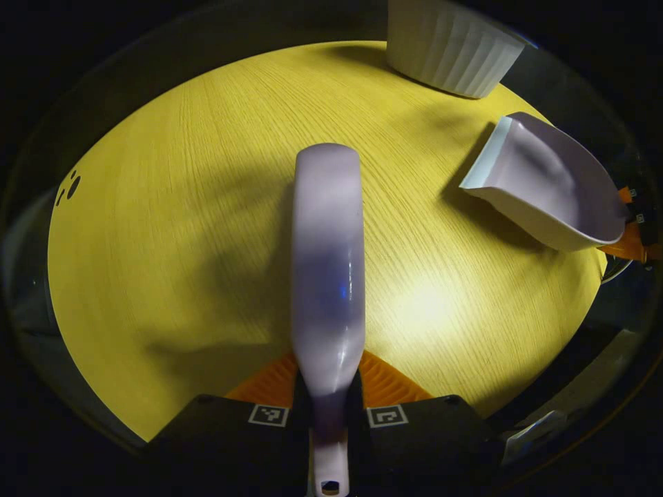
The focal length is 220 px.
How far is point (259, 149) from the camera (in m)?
0.163
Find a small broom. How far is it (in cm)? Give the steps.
Pixel: (327, 256)
Endpoints: (291, 319), (364, 319)
Size in the image = 364 - 291 = 73 px
Actual size ≈ 3.7 cm
Depth = focal length * actual size / size in the image = 220 * 3.7 / 73 = 11.2 cm
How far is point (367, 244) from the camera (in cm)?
15.0
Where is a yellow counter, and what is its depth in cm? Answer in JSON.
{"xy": [174, 228], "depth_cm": 14.7}
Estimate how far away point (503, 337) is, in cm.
13.3
